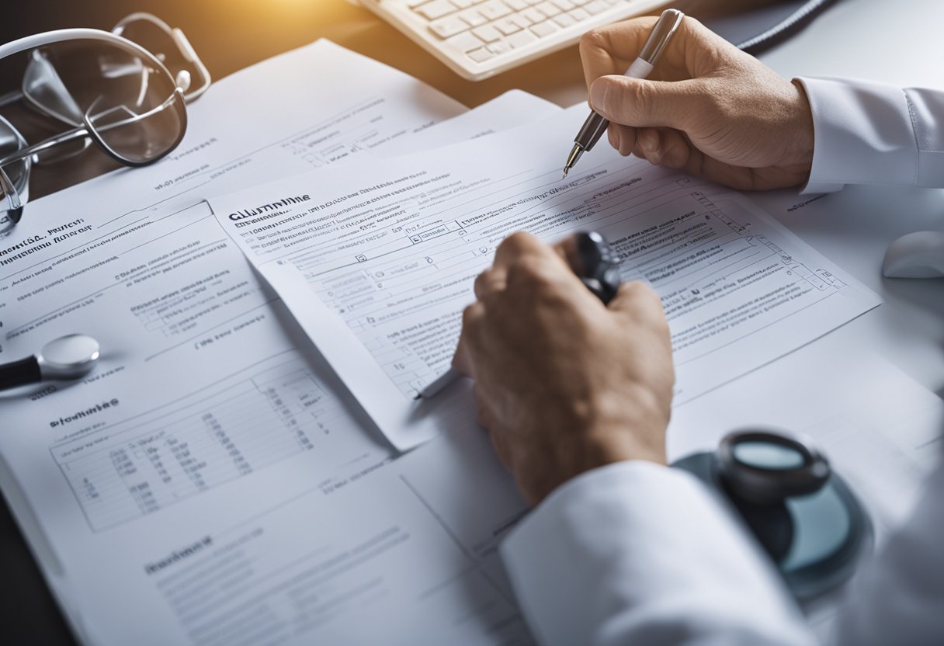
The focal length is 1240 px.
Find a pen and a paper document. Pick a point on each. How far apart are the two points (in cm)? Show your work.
Pen: pixel (589, 273), depth ~ 49.5 cm
Paper document: pixel (451, 228), depth ~ 58.0 cm
Offset in the image plane ~ 6.2 cm
Depth offset = 58.0 - 49.5 = 8.5 cm
Distance = sqrt(offset in the image plane**2 + depth offset**2) = sqrt(6.2**2 + 8.5**2) = 10.5 cm
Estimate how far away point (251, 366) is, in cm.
52.1
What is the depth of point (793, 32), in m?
0.71
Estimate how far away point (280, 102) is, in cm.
67.4
